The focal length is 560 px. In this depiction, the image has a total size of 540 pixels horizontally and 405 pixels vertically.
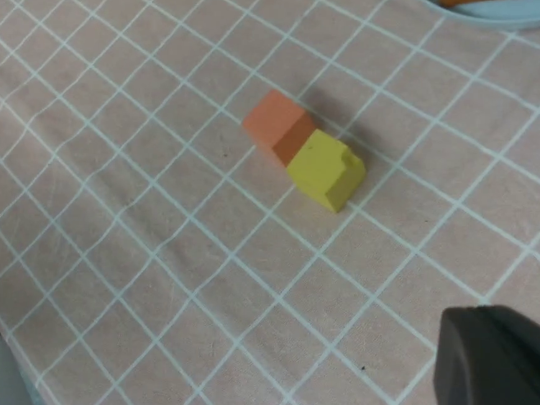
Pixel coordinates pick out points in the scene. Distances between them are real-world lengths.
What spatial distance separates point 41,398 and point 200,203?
7.50 inches

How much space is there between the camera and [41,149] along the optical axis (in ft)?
1.63

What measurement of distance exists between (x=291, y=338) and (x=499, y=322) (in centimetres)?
26.4

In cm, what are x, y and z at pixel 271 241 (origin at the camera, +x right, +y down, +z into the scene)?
(0.1, 2.7, 38.6)

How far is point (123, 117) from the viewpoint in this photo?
47.9 cm

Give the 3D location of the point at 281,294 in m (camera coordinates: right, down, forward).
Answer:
(0.007, 0.061, 0.368)

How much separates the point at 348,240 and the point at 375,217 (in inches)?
0.91

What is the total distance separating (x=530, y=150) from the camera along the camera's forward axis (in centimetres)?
35.5

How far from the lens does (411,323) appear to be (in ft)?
1.10

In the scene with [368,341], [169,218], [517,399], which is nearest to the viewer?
[517,399]

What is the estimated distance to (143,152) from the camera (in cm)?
45.7

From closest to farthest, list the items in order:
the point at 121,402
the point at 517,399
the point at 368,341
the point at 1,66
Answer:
the point at 517,399 → the point at 368,341 → the point at 121,402 → the point at 1,66

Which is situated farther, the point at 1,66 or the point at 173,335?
the point at 1,66

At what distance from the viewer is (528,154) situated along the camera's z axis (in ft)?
1.16

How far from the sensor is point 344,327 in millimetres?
346

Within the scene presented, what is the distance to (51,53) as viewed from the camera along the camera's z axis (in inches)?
21.51

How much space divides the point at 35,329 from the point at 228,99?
231mm

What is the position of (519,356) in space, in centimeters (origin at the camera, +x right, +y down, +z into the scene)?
(3.9, 2.4, 8.9)

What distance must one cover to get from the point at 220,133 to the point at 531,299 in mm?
246

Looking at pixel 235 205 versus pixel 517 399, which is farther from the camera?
pixel 235 205

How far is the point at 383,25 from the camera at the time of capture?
0.43m

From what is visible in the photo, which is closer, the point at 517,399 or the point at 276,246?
the point at 517,399

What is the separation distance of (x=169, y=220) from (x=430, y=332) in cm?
20.2
